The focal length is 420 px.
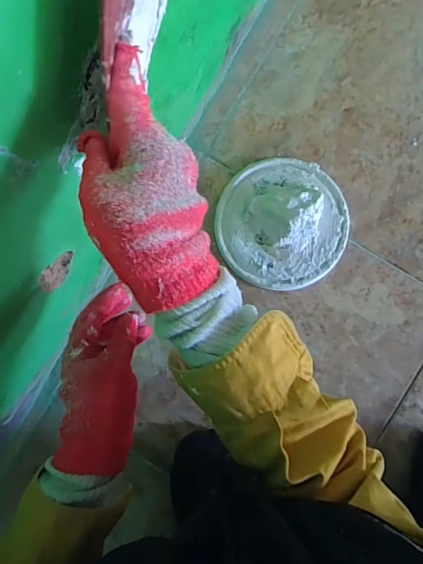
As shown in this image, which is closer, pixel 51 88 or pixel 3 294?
pixel 51 88

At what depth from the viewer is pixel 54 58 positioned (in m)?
0.260

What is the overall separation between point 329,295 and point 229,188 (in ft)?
0.656

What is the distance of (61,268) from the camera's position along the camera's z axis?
442 mm

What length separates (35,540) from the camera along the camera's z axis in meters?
0.325

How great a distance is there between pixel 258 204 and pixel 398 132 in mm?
226

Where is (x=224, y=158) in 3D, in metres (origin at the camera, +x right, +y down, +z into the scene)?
(0.018, -0.174, 0.585)

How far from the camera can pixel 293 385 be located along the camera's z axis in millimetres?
292

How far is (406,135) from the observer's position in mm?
569

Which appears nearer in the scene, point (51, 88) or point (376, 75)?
point (51, 88)

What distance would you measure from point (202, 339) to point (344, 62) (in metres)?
0.495

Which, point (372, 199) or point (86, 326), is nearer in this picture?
point (86, 326)

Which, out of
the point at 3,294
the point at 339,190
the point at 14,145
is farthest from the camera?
the point at 339,190

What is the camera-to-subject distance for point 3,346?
0.407 meters

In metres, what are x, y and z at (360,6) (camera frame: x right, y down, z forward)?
(0.207, -0.385, 0.581)

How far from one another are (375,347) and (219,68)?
428 mm

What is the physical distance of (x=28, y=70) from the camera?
245mm

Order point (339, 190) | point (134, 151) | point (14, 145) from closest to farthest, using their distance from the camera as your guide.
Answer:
point (134, 151), point (14, 145), point (339, 190)

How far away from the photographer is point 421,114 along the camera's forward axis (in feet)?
1.866

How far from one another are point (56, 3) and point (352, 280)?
45.9 centimetres

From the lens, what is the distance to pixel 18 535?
1.092ft

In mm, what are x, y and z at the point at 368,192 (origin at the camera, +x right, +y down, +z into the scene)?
(215, -122, 568)

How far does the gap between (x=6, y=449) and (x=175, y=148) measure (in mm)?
521
